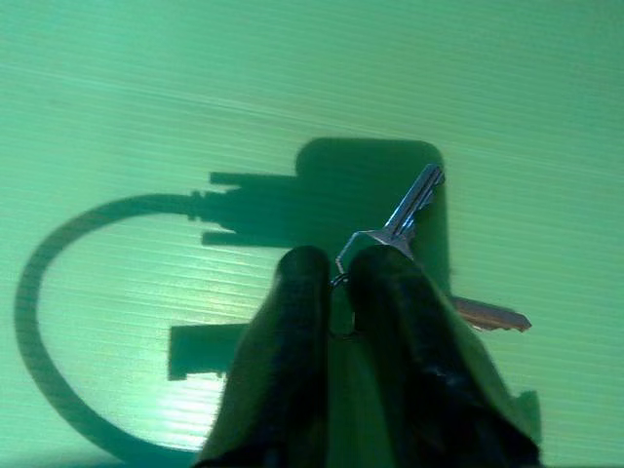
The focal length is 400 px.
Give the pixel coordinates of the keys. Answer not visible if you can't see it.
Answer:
(405,219)
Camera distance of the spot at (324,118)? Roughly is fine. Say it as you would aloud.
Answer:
One hundred twenty-five millimetres.
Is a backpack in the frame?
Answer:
No.
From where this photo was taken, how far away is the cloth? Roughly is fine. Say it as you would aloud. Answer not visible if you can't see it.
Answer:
not visible
